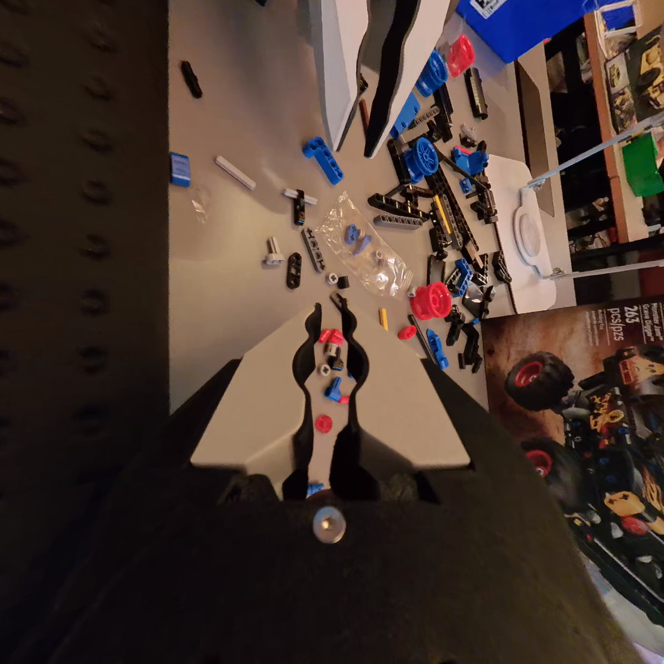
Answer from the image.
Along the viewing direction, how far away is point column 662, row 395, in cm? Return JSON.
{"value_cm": 20.3}

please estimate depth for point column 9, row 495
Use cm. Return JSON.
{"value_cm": 8.7}

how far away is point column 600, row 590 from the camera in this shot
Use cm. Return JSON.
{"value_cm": 22.6}

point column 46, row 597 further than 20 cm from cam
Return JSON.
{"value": false}

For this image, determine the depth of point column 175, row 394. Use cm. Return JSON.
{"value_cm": 13.3}

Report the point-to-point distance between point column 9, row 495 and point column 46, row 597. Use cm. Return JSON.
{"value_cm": 3.5}

